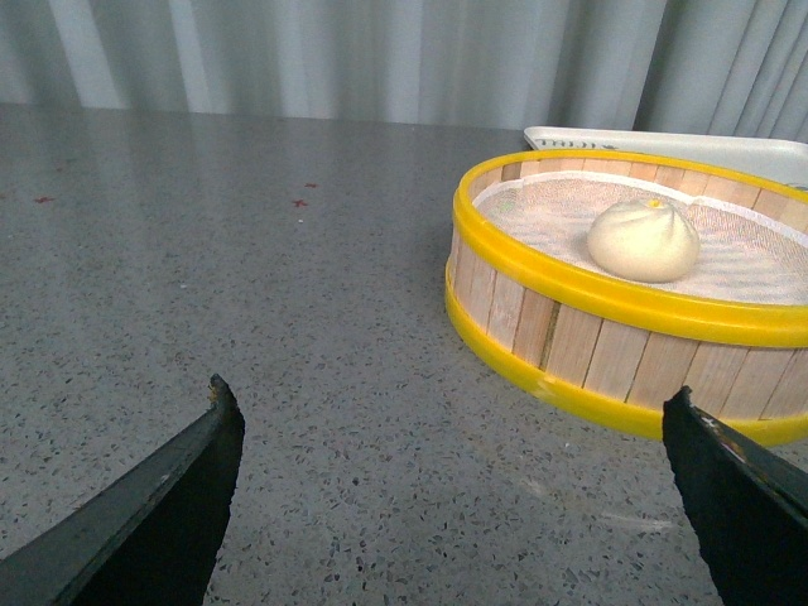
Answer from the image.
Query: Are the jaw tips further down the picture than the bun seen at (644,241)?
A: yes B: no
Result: A
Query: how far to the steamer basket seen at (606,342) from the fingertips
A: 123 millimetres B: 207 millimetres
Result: A
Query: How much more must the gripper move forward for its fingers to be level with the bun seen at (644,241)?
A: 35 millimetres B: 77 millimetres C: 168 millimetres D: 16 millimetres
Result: C
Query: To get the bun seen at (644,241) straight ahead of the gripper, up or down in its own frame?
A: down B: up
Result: A
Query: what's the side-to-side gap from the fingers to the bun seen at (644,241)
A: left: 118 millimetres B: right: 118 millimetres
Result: B
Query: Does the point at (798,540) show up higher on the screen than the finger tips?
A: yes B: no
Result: B
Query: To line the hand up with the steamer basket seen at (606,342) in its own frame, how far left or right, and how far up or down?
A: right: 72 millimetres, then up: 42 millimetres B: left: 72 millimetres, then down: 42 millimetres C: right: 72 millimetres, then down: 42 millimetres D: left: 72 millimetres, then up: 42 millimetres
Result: C
